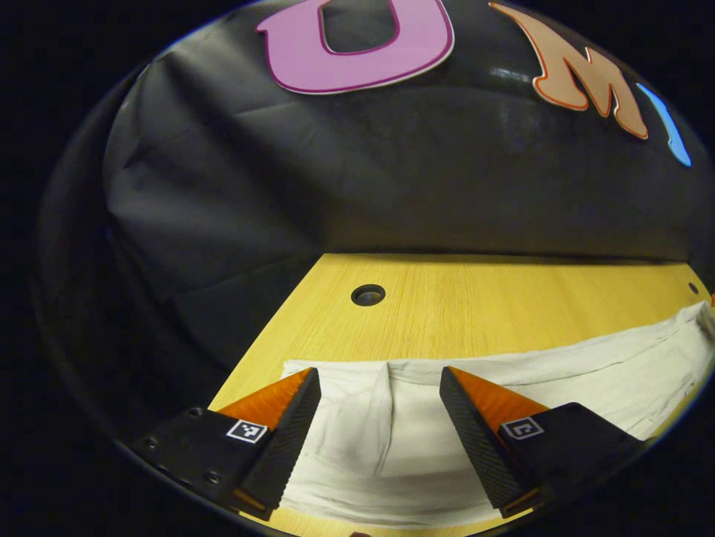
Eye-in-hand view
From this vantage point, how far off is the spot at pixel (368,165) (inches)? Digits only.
17.0
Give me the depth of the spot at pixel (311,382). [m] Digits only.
0.133
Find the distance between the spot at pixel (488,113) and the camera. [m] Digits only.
0.279
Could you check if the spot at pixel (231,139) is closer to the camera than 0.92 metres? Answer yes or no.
yes
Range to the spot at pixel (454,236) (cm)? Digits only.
49.1
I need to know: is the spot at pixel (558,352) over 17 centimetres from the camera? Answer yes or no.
yes
